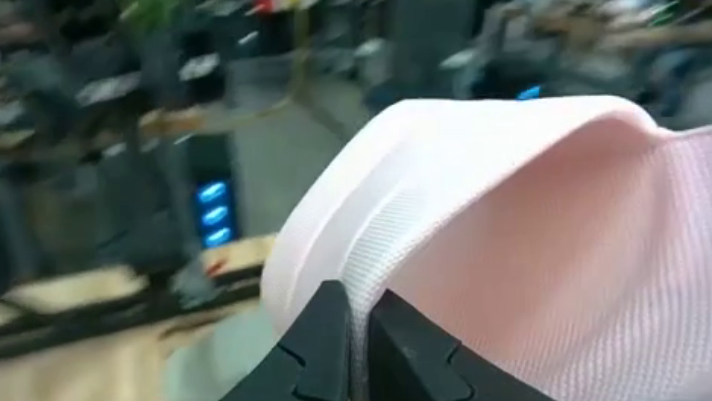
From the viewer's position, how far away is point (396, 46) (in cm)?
341.1

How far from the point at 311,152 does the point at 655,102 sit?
2.387 m

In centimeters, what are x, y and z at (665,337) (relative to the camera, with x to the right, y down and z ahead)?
(9.7, 4.3, 16.1)

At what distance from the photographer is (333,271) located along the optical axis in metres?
0.111

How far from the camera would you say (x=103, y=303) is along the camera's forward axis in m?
0.806

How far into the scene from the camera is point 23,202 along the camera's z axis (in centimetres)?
163.7

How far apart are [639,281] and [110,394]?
2.329 feet

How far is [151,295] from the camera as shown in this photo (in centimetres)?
82.8

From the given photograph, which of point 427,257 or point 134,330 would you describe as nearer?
point 427,257

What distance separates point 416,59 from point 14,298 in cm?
300.0

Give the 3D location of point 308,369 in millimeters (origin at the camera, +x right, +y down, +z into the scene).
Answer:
(-6, 23, 66)

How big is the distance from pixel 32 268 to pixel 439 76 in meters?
2.535

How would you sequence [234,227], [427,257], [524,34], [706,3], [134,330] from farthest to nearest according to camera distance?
[524,34] → [706,3] → [234,227] → [134,330] → [427,257]

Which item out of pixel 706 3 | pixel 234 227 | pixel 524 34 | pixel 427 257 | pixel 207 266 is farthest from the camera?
pixel 524 34

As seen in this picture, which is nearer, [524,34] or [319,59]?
[524,34]

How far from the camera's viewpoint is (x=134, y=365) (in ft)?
2.341

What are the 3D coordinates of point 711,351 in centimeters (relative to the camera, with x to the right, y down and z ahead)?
(10.8, 4.6, 15.7)

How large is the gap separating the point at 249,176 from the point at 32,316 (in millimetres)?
2528

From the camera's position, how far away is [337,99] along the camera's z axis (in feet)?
15.100

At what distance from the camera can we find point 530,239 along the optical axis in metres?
0.162

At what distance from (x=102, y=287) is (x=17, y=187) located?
1.038m

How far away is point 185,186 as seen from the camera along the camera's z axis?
2.109m

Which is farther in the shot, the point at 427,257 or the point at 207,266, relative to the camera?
the point at 207,266
